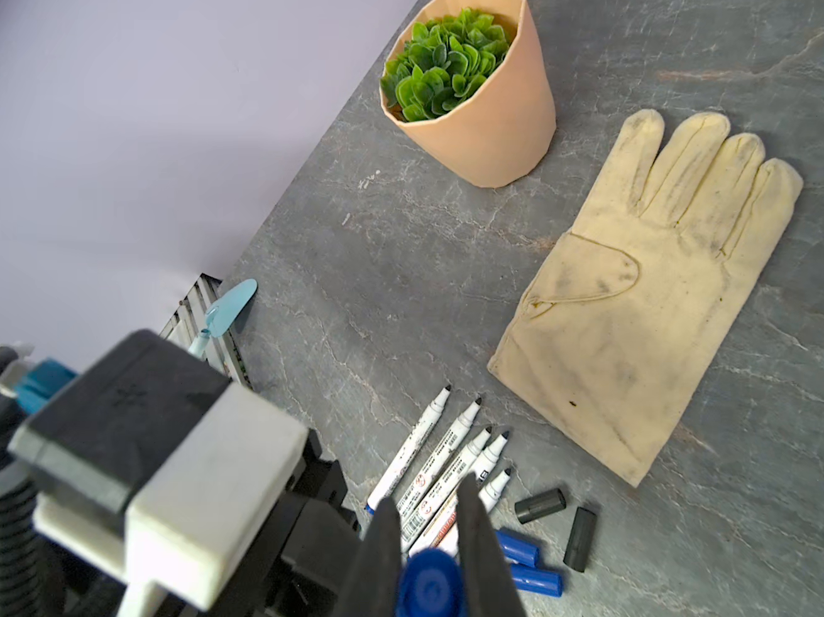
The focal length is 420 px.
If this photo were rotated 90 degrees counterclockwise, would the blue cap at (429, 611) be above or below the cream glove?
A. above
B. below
B
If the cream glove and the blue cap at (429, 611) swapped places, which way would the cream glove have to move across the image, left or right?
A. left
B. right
A
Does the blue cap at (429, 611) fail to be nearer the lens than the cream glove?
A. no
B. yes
A
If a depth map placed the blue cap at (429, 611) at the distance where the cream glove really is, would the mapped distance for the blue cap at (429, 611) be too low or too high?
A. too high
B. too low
A
